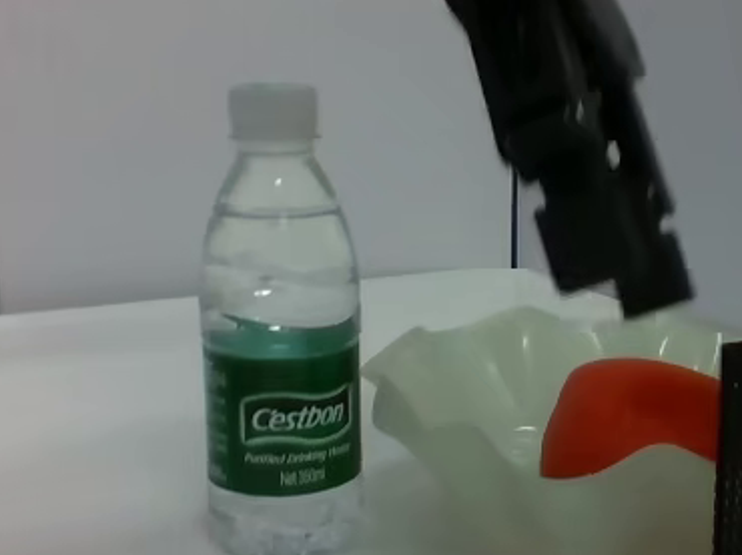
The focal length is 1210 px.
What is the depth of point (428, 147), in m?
0.979
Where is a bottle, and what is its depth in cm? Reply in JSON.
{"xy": [283, 289], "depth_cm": 43.5}
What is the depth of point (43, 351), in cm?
75.0
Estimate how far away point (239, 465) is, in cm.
44.5
